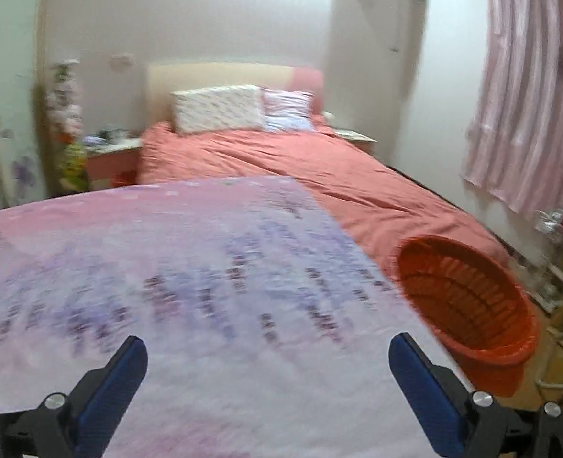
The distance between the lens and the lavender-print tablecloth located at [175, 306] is 27.1 cm.
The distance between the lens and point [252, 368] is 22.3 cm.
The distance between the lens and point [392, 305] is 30.3 cm.
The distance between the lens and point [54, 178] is 182.4 cm.
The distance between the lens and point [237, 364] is 22.5 cm.
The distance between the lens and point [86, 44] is 146.9 cm.
